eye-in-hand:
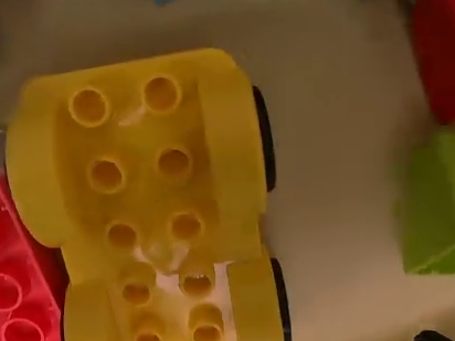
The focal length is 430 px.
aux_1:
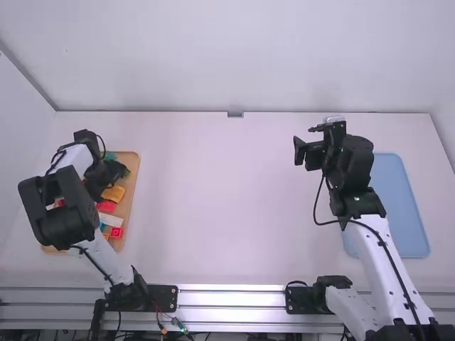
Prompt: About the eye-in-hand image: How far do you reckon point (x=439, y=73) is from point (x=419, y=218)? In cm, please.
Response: ~3.9 centimetres.

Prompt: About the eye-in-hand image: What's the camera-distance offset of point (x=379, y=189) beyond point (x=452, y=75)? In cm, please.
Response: ~2.1 centimetres.

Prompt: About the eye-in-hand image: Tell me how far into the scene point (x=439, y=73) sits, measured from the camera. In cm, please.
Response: ~11.3 centimetres.

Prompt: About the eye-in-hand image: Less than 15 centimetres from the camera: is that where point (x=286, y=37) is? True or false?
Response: True.

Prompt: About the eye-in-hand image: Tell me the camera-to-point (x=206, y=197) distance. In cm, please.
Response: ~10.3 centimetres.

